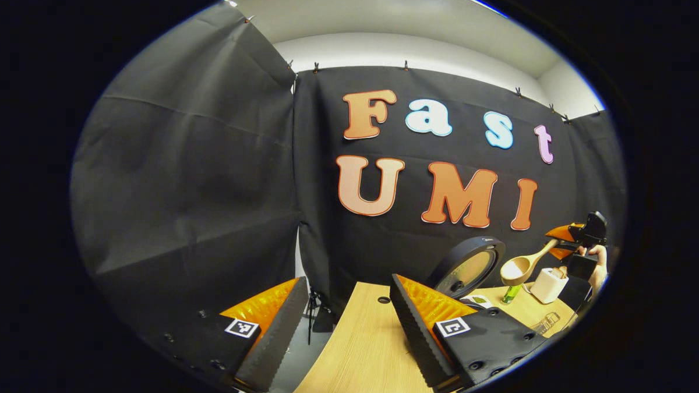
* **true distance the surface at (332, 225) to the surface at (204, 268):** 737 mm
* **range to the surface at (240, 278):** 515 mm
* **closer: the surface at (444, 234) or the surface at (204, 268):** The surface at (204, 268)
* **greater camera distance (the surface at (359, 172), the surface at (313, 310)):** The surface at (313, 310)
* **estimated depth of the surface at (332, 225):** 1033 mm
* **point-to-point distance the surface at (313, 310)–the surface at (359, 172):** 1096 mm
